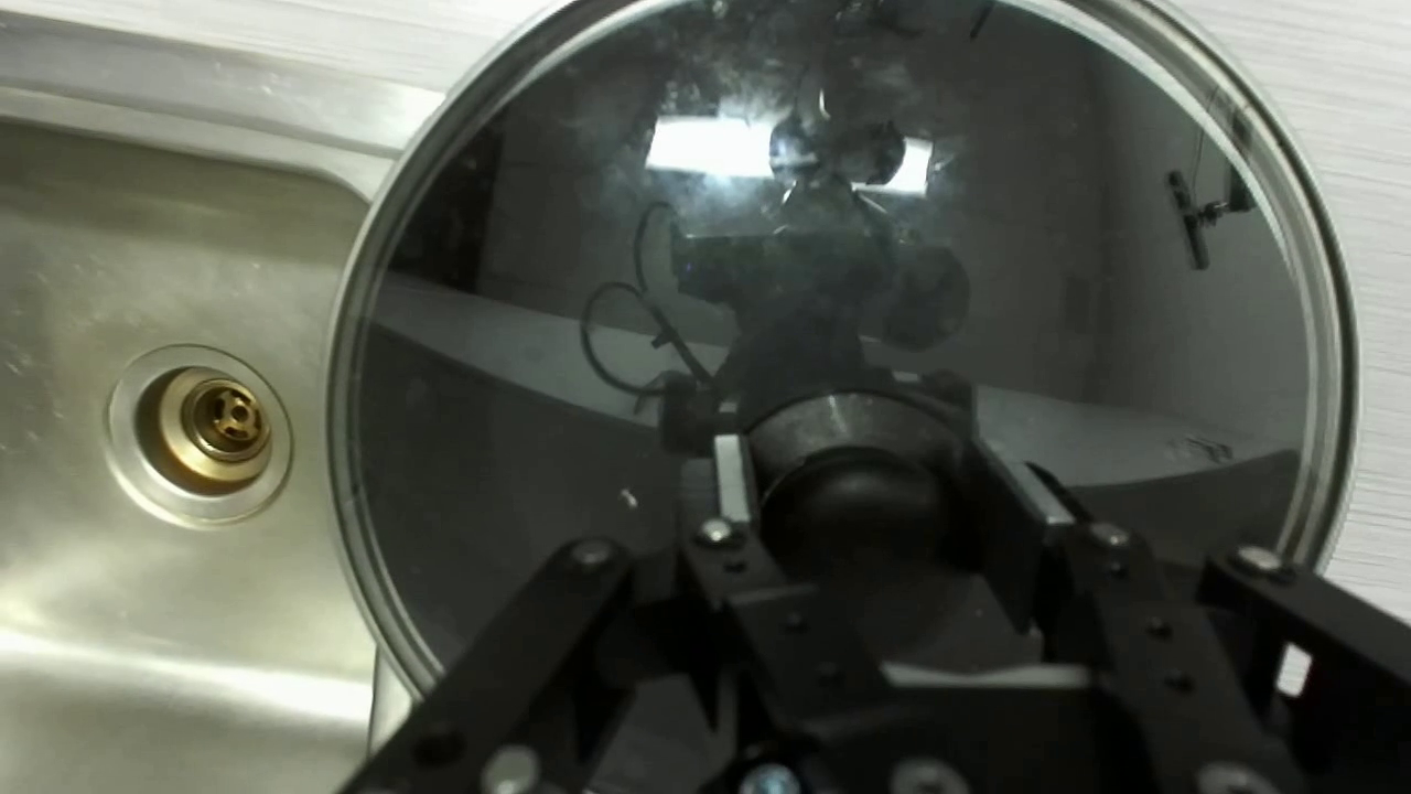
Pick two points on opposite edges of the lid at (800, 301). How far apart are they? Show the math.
True size ≈ 22.7 cm
Endpoints: (333, 369), (1325, 226)
Size in the image = √((1325 − 333)² + (369 − 226)²) = 1002 px
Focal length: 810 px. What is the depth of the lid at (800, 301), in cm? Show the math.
Depth = focal length × true size / size in the image = 810 × 22.7 / 1002 = 18.4 cm
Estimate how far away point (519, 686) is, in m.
0.092
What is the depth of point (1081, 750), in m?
0.087
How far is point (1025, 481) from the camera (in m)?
0.147
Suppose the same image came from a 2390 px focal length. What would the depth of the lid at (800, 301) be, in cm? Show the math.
Depth = focal length × true size / size in the image = 2390 × 22.7 / 1002 = 54.1 cm
